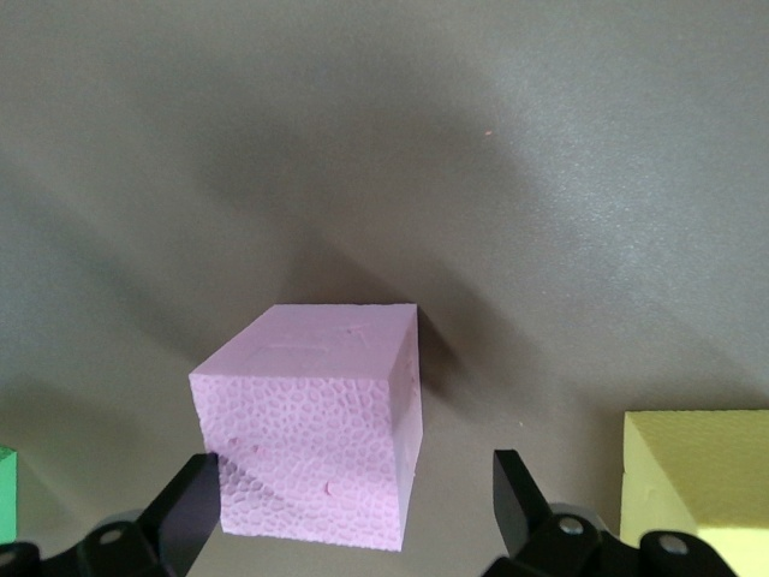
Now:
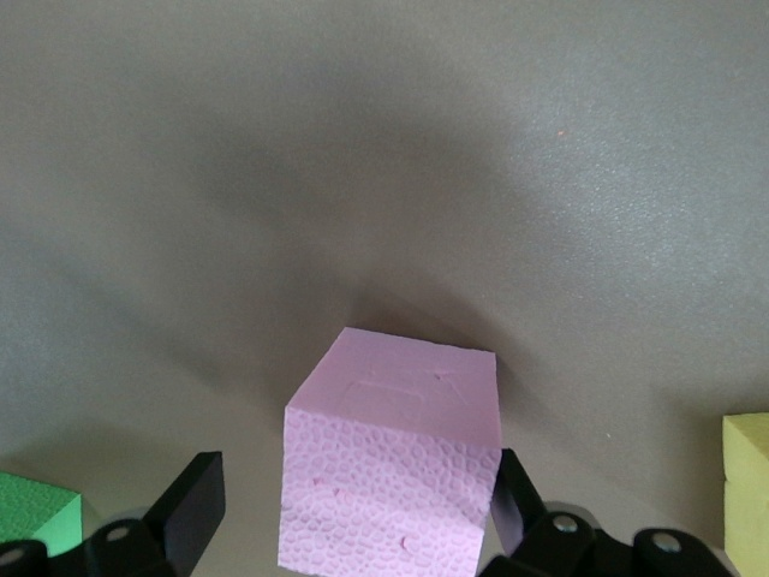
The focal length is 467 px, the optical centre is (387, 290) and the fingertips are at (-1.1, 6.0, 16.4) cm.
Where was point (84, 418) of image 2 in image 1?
[23, 377]
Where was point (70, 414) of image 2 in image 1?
[8, 372]
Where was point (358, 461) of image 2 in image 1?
[264, 415]
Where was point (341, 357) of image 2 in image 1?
[259, 329]
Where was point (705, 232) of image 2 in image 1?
[617, 238]
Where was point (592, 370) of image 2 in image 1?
[509, 362]
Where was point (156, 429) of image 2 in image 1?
[95, 393]
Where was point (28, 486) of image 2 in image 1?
out of view
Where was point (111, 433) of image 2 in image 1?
[49, 393]
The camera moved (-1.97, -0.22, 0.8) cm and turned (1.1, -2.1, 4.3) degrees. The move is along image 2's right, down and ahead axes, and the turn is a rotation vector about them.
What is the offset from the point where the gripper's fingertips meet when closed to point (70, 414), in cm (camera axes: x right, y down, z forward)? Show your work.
In image 1: (8, 372)
Lens distortion: small
With the camera's turn undone = (8, 372) rotated by (-1.1, 2.1, -4.3) degrees = (41, 406)
Parallax in x = 41 - 70 = -29 px
Pixels from centre = 41 - 387 = -346 px
Depth = (focal length × move right - pixels from centre × move ahead) / parallax = (467 × (-1.97) - (-346) × 0.8) / (-29) = (-919.99 - (-276.8)) / (-29) = -643.19 / (-29) = 22.2 cm
Right of the camera ≈ -15.3 cm
Down from the camera ≈ 6.0 cm
From the fingertips = (right, down, depth) - fingertips = (-15.3, 6.0, 22.2) - (-1.1, 6.0, 16.4) = (-14.2, 0.0, 5.8) cm
Between the fingers? no
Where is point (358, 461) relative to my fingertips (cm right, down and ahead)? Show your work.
In image 1: (264, 415)
Lens distortion: small
With the camera's turn undone = (264, 415) rotated by (-1.1, 2.1, -4.3) degrees = (291, 432)
Parallax in x = 291 - 358 = -67 px
Pixels from centre = 291 - 387 = -96 px
Depth = (focal length × move right - pixels from centre × move ahead) / parallax = (467 × (-1.97) - (-96) × 0.8) / (-67) = (-919.99 - (-76.8)) / (-67) = -843.19 / (-67) = 12.6 cm
Right of the camera = (x - centre x) × depth / focal length = (358 - 387) × 12.6 / 467 = -0.8 cm
Down from the camera = (y - centre y) × depth / focal length = (461 - 290) × 12.6 / 467 = 4.6 cm
From the fingertips = (right, down, depth) - fingertips = (-0.8, 4.6, 12.6) - (-1.1, 6.0, 16.4) = (0.3, -1.4, -3.8) cm
Between the fingers? maybe
